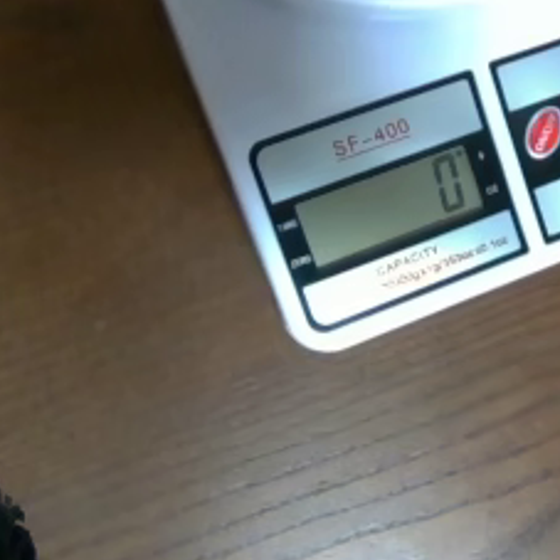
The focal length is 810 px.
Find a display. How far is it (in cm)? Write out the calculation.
Location: (408, 198)
Opposite edges: (307, 236), (472, 176)
Size in the image = sqrt((472 - 307)**2 + (236 - 176)**2) = 176 px
Physical size ~ 5.0 cm
Depth = focal length * physical size / size in the image = 810 * 5.0 / 176 = 23.0 cm
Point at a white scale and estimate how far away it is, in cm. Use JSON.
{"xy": [469, 99], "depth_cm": 22.8}
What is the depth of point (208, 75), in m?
0.213
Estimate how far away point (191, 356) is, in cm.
23.0
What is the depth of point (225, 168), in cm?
21.5
